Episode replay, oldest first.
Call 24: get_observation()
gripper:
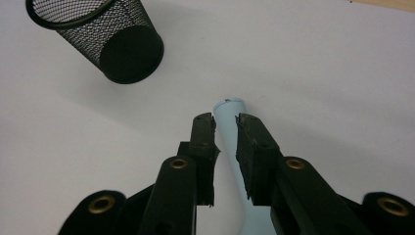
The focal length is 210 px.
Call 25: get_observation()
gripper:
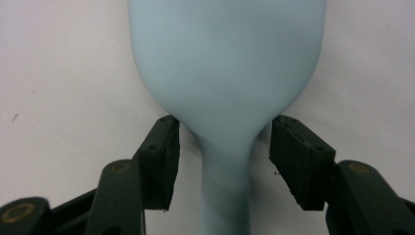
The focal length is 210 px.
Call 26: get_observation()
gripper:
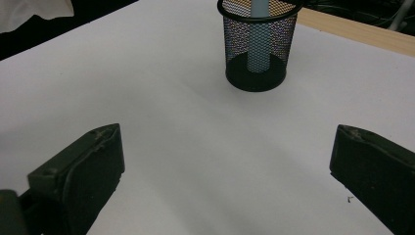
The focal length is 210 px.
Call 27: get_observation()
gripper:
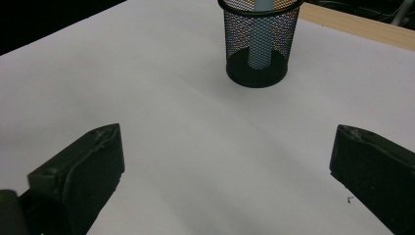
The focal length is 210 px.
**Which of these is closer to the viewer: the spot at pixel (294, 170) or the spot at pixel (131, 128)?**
the spot at pixel (294, 170)

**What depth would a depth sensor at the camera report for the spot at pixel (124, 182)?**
21.2 centimeters

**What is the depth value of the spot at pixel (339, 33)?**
32.2 centimeters

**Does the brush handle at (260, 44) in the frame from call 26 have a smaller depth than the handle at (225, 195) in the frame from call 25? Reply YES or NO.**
NO

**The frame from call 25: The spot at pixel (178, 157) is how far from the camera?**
9.2 centimeters

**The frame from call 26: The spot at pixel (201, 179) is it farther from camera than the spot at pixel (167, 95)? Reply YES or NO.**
NO

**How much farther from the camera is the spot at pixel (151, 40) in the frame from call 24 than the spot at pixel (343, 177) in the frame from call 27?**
14.9 centimeters

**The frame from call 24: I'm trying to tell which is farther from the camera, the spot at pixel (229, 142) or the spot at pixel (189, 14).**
the spot at pixel (189, 14)

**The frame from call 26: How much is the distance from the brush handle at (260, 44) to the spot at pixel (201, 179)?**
15.1 centimeters

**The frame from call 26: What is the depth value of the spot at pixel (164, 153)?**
23.2 centimeters

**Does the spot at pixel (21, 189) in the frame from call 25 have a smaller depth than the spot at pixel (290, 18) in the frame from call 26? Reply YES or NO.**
YES

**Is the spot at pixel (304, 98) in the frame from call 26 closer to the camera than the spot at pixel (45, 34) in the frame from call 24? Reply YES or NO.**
YES

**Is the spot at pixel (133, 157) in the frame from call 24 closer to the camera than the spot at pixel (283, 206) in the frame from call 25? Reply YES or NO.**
NO

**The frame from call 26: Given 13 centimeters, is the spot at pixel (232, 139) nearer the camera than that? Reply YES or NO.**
NO

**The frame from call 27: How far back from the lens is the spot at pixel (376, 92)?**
24.4 centimeters

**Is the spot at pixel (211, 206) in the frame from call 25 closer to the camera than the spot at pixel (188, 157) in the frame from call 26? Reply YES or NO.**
YES

